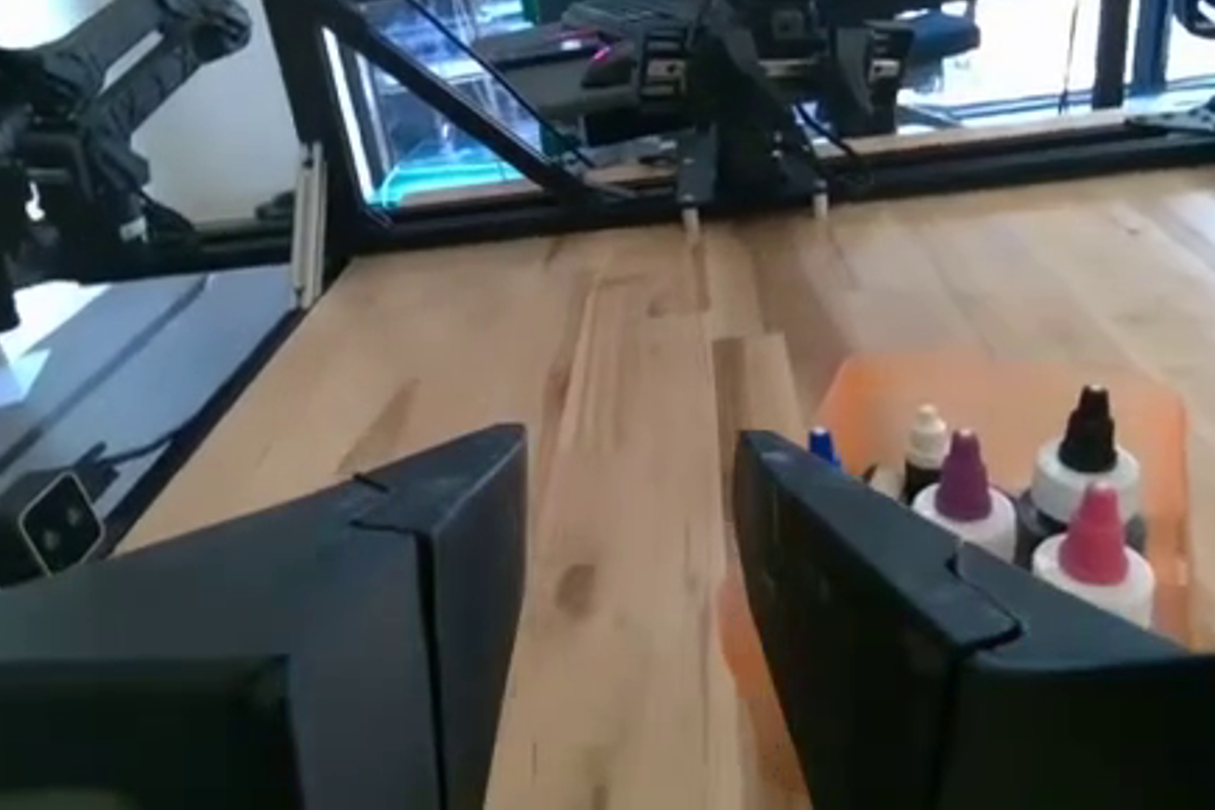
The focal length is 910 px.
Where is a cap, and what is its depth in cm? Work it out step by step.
Position in the image: (1093, 560)
Opposite edges: (1093, 484), (1093, 582)
Size in the image = 582 - 484 = 98 px
True size ≈ 2.3 cm
Depth = focal length * true size / size in the image = 910 * 2.3 / 98 = 21.4 cm
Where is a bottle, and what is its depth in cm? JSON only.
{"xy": [959, 504], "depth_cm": 24.2}
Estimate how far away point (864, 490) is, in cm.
8.5
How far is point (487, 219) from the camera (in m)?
0.80
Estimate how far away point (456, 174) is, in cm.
87.1
